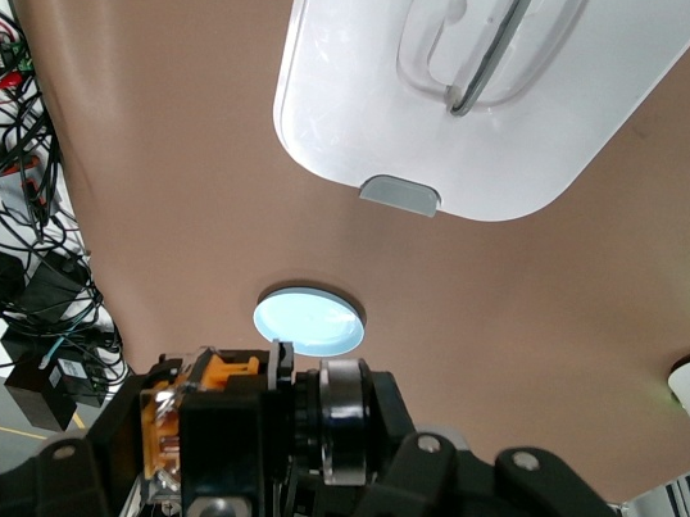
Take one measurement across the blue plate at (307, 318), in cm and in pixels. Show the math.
Actual size ≈ 18.1 cm
Edges: (258, 302), (363, 336)
Apparent size = sqrt((363 - 258)^2 + (336 - 302)^2) = 110 px
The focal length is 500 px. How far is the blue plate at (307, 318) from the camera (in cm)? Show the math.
Distance from the camera = focal length * actual size / apparent size = 500 * 18.1 / 110 = 82.3 cm
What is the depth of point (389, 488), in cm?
9.0
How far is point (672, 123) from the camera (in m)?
0.490
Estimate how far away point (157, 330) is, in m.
0.952
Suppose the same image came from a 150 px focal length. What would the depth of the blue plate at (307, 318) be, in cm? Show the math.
Distance from the camera = focal length * actual size / apparent size = 150 * 18.1 / 110 = 24.7 cm
